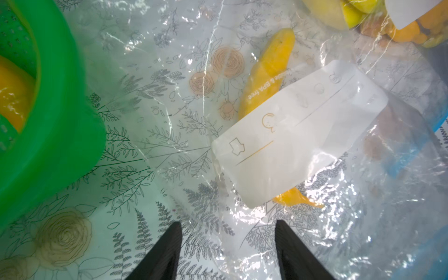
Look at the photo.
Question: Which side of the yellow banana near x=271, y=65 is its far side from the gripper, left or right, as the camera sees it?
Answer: Right

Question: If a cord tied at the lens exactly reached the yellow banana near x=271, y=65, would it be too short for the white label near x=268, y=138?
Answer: No

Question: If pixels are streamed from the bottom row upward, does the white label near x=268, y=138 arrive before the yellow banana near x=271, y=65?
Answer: Yes

